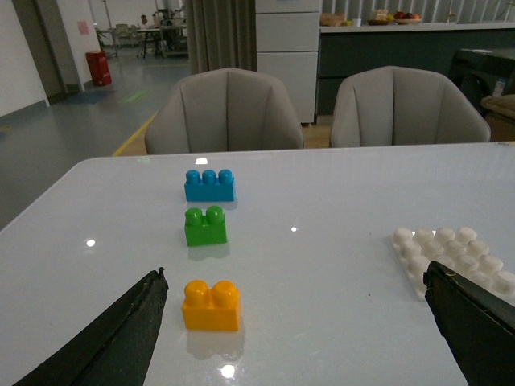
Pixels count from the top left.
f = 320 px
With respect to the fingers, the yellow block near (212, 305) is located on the left.
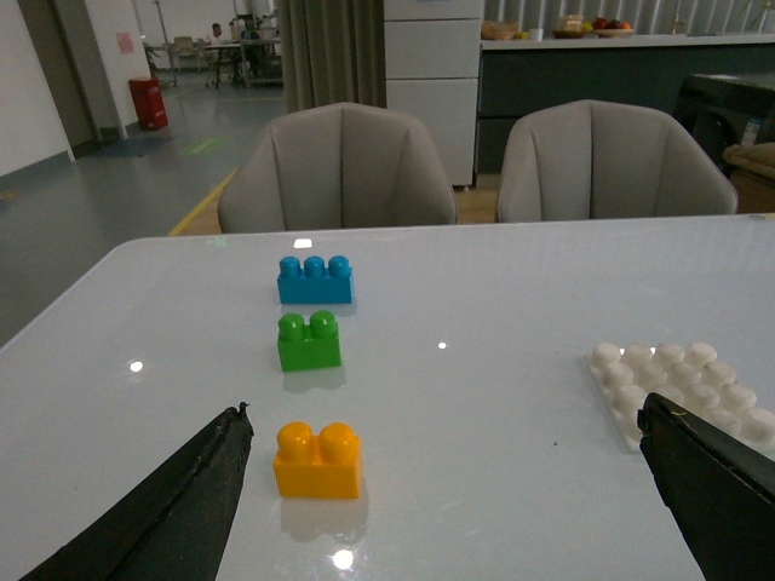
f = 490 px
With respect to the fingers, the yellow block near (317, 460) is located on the left.
